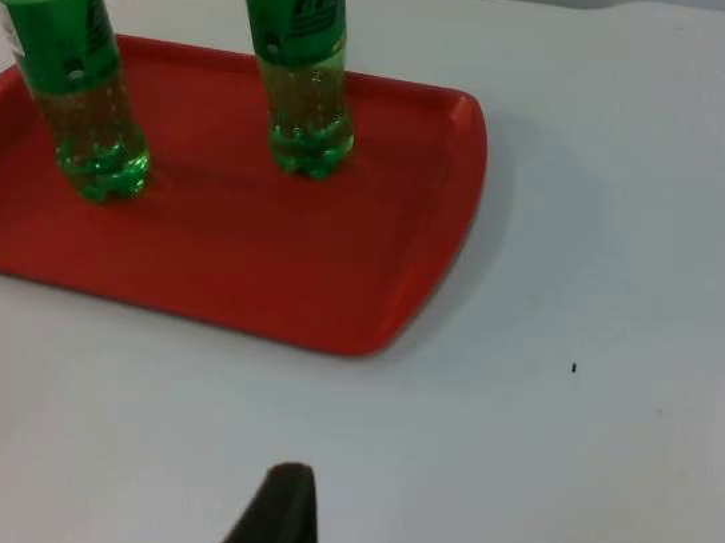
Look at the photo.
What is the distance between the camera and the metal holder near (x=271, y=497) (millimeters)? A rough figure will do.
I can't spot any metal holder.
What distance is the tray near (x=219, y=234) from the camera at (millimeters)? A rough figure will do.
544 millimetres
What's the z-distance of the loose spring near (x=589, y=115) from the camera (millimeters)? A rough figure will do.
I can't find the loose spring in this picture.
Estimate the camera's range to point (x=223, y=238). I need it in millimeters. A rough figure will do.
542 millimetres
